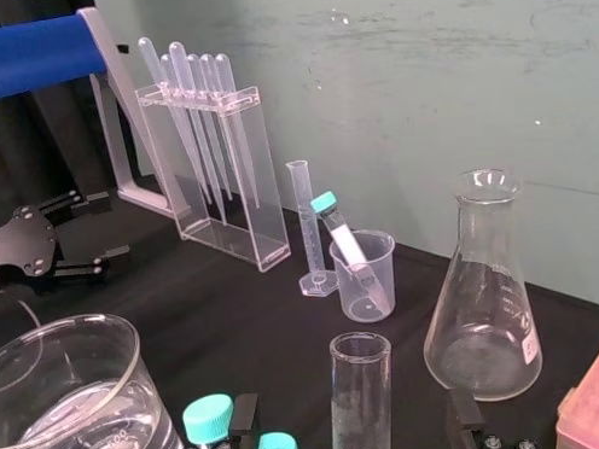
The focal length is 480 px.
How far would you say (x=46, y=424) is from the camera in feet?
0.909

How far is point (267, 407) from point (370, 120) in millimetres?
593

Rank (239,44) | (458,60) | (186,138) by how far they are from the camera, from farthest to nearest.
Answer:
(239,44)
(458,60)
(186,138)

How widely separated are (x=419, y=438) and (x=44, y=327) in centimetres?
24.7

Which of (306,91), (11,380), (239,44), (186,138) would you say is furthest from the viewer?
(239,44)

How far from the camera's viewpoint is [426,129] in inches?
29.75

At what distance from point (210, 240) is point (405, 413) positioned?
347mm

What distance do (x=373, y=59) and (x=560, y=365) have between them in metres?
0.577

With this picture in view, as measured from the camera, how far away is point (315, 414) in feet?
1.129

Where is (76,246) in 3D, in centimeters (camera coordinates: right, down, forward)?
(-30.0, 3.1, 65.7)

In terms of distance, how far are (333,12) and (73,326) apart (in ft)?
2.223

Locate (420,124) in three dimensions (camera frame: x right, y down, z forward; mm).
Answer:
(195, -160, 759)

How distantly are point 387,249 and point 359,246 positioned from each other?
0.026 meters

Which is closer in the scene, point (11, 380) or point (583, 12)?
point (11, 380)

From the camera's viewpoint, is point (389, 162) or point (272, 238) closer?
point (272, 238)

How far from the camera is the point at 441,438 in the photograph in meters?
0.308

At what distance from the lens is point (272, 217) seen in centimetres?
51.8

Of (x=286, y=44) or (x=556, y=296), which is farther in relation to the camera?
(x=286, y=44)

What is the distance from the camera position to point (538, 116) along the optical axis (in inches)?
24.25

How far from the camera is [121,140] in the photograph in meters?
0.732

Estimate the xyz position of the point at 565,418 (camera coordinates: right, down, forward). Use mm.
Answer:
(144, 105, 244)

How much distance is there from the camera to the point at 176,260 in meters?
0.581

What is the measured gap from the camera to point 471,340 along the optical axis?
0.319 meters
